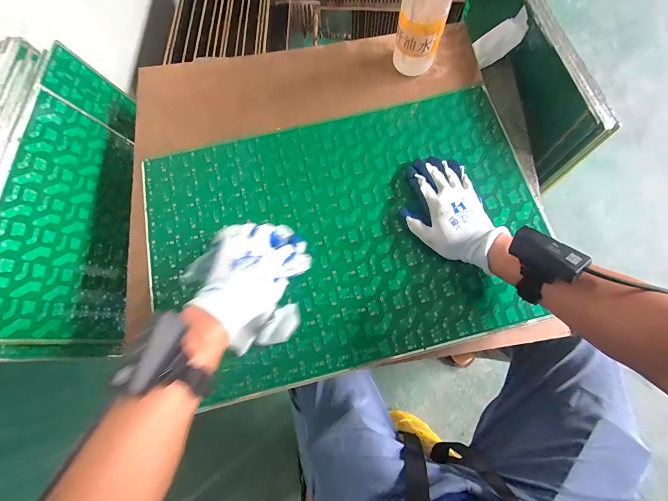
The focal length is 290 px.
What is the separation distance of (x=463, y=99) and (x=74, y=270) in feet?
2.426

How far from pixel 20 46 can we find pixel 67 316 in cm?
44.8

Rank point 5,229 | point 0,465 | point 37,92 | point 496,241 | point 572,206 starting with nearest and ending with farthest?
point 496,241
point 5,229
point 37,92
point 0,465
point 572,206

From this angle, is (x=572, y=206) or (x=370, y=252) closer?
(x=370, y=252)

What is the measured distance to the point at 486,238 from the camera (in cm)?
39.1

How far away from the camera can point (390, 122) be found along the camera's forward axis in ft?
1.685

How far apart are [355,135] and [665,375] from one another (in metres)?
0.472

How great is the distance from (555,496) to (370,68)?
713mm

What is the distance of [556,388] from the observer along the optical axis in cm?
43.6

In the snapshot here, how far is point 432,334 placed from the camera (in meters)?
0.415

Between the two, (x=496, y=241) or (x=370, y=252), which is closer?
(x=496, y=241)

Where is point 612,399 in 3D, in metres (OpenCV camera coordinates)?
(0.377, 0.202, 0.399)

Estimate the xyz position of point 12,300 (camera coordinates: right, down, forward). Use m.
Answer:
(-0.468, 0.073, 0.427)

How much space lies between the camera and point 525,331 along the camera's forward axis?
0.413 metres

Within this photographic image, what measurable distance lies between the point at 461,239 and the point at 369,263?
0.434 feet

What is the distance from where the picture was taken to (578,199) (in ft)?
4.109

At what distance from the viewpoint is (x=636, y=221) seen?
123.2 cm

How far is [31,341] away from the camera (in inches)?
17.45

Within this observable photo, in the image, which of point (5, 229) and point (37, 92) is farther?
point (37, 92)

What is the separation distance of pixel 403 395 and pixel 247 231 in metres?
0.737

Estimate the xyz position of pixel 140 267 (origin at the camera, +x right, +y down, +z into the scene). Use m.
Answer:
(-0.291, 0.026, 0.442)

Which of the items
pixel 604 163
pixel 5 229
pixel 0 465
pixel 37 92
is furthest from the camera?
pixel 604 163

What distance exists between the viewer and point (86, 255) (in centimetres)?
52.3
